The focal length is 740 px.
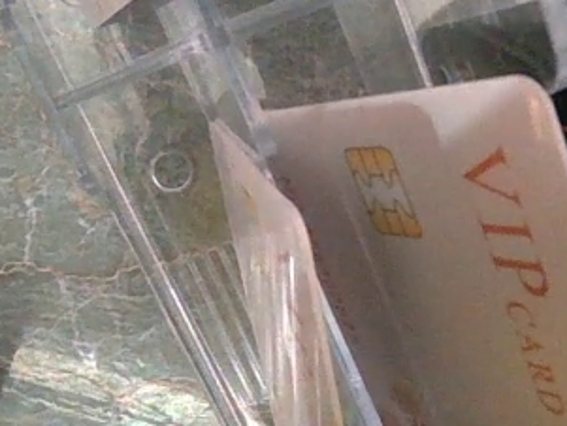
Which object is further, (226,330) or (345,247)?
(226,330)

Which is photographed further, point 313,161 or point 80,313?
point 80,313

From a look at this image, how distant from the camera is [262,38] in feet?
0.41

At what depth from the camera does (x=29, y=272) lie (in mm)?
134

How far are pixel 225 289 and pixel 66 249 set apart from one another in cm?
2.9

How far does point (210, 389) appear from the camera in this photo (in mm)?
142

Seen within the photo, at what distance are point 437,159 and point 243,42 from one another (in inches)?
2.46

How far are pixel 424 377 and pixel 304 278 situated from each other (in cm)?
2.5

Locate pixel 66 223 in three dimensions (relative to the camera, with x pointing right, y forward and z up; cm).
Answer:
(-3.8, 13.2, -0.2)

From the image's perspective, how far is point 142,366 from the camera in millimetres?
140

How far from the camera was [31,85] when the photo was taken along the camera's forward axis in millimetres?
125

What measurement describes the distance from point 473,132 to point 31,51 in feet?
0.28

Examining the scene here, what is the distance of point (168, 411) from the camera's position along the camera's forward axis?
14.3 cm

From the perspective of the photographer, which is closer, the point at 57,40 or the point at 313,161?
the point at 313,161

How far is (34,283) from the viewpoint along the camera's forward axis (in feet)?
0.44

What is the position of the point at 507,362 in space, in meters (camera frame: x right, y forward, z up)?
(0.024, 0.078, -0.016)

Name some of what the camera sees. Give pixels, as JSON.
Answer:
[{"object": "clear rack", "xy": [185, 27]}, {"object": "thin pale pinkish credit card", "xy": [294, 291]}]

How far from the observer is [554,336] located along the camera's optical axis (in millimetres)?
69
